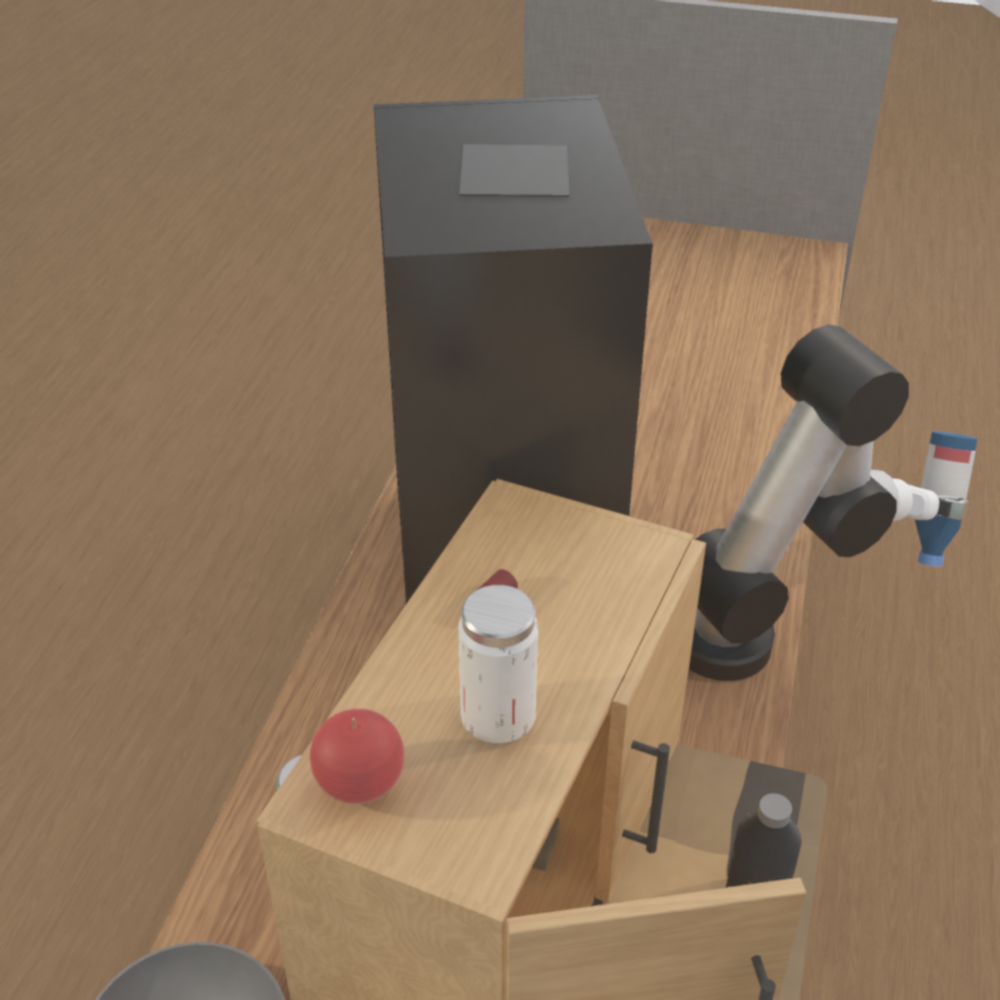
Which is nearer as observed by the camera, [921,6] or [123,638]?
[123,638]

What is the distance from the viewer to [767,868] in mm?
1274

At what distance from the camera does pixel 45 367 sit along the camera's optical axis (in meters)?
3.16

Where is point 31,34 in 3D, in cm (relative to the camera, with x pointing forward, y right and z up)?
(469.4, -163.9, 162.8)

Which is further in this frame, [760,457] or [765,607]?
[760,457]

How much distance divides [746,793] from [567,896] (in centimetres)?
24.1

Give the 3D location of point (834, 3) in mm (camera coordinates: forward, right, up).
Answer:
(4931, 1229, 1824)

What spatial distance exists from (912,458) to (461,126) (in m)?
1.77

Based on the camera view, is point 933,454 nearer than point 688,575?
No

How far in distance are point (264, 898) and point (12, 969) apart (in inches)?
33.15

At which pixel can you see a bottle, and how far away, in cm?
[765,844], 126.6 cm

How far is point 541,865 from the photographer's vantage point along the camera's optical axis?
1.37 metres

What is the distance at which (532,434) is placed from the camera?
1378 mm

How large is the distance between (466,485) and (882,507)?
47.9 centimetres

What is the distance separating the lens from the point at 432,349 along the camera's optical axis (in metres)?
1.30

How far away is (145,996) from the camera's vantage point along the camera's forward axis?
4.140 feet

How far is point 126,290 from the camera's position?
3421 millimetres

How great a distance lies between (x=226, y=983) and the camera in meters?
1.27
